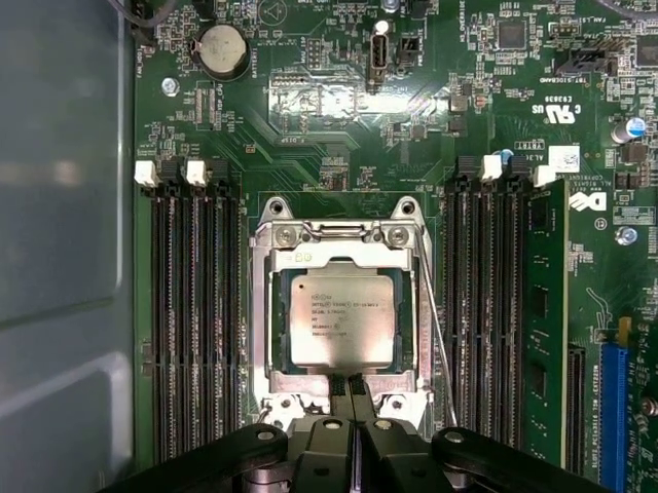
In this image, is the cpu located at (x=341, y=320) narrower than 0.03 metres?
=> No.
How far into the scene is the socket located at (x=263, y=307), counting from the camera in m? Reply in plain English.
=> The scene depth at the socket located at (x=263, y=307) is 0.176 metres.
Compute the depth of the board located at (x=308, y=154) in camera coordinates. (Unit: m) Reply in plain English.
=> Relative to the camera, the board located at (x=308, y=154) sits at a depth of 0.177 metres.
